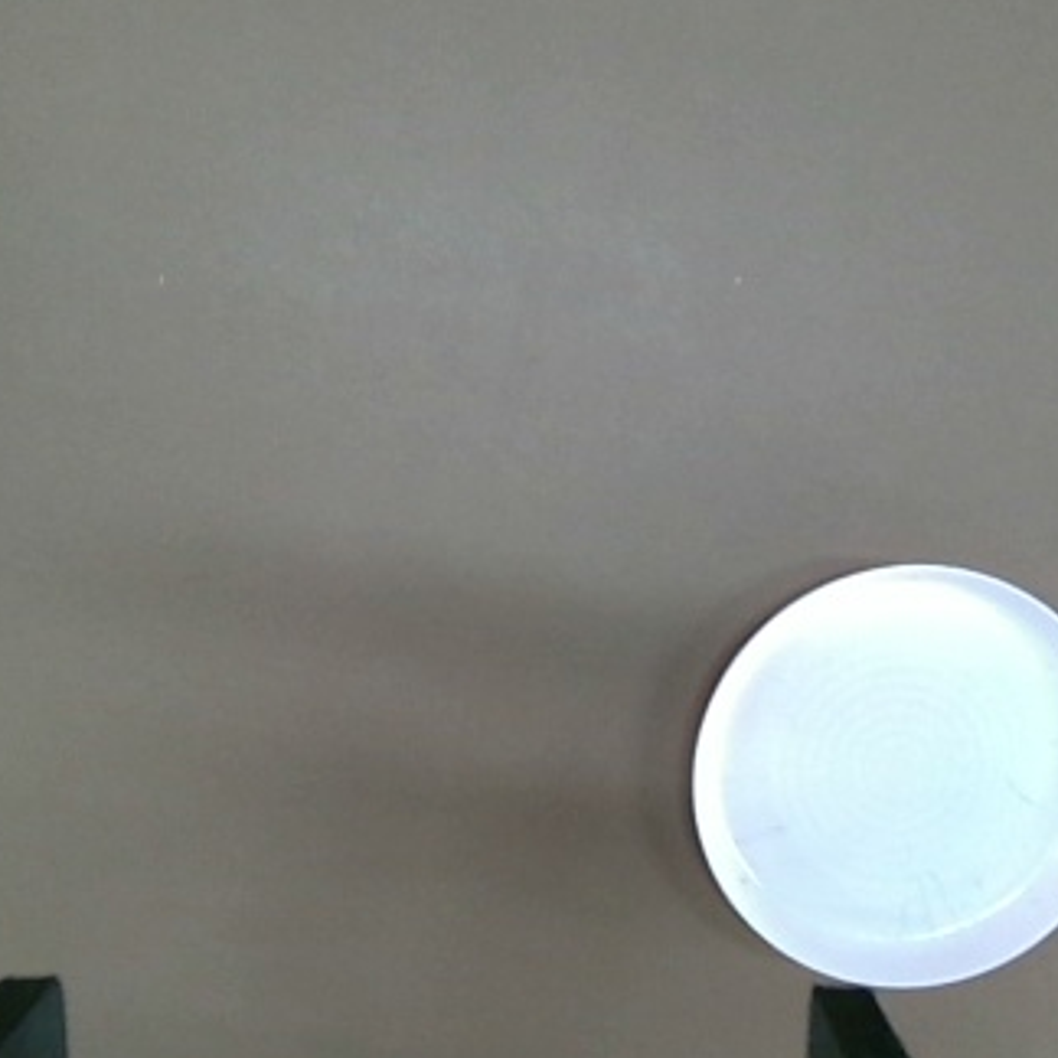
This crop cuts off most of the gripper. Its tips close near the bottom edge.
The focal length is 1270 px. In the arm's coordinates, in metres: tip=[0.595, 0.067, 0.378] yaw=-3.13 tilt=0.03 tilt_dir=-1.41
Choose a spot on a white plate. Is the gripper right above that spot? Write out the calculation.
White plate: at (909, 772)
Spot straight below the gripper: (504, 619)
Offset right in the picture ≈ 0.175 m
Offset up in the picture ≈ -0.068 m
Picture right, in the arm's axes = (cos(yaw), sin(yaw)) = (cos(-3.13), sin(-3.13)) = (-1.000, -0.012)
Picture up, in the arm's axes = (-sin(yaw), cos(yaw)) = (0.012, -1.000)
Move = offset right * picture right + offset up * picture up = 0.175 * (-1.000, -0.012) + (-0.068) * (0.012, -1.000) = (-0.176, 0.066) m
Goal = tip + move = (0.595, 0.067) + (-0.176, 0.066) = (0.419, 0.133) m
Length of the move = sqrt((-0.176)^2 + 0.066^2) = 0.188 m
Lined up (within 0.02 m)? 0.188 >= 0.02, so no
